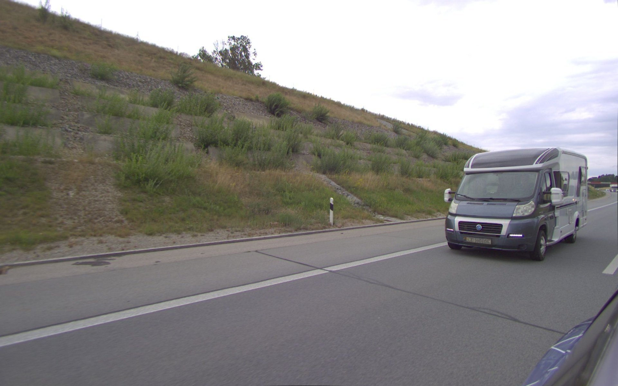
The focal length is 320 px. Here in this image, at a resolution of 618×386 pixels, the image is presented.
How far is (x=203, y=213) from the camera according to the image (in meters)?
11.2

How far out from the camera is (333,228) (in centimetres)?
1202

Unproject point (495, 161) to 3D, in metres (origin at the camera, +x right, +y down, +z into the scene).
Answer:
(5.12, -0.71, 8.58)

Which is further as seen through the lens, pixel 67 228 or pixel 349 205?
pixel 349 205

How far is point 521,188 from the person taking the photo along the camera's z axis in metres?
8.42

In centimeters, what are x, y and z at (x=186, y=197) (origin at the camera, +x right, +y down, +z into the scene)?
(-436, 30, 1177)

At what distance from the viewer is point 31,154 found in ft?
39.0

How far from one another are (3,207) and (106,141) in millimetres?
7349

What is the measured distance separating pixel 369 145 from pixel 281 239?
28075mm

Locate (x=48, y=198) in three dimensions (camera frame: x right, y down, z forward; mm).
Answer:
(-7329, 246, 9148)

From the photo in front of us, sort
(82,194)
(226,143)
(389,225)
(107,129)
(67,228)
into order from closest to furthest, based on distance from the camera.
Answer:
1. (67,228)
2. (82,194)
3. (389,225)
4. (107,129)
5. (226,143)

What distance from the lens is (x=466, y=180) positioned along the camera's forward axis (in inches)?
347

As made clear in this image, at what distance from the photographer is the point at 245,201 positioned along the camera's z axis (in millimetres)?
13052

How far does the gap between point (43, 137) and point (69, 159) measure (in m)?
3.22

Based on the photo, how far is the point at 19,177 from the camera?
9.48 m

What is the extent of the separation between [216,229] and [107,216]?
3.13 m

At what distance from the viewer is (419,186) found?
24.4 m

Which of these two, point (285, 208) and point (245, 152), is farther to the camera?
point (245, 152)

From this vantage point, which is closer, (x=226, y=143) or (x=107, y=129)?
(x=107, y=129)

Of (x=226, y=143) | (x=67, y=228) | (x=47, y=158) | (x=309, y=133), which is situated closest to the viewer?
(x=67, y=228)

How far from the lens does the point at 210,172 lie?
569 inches

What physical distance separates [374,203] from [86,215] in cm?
1291

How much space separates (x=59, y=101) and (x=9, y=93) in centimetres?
238
